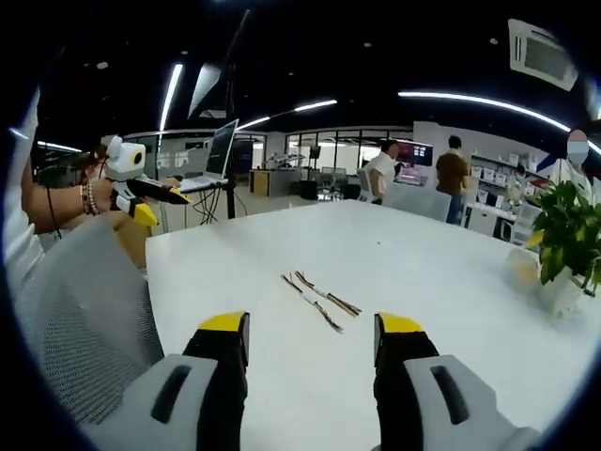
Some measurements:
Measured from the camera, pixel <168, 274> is 0.341 meters away.
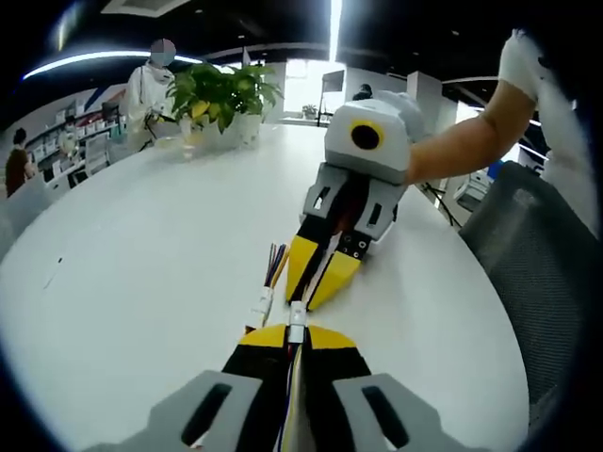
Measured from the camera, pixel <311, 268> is 0.154 meters away.
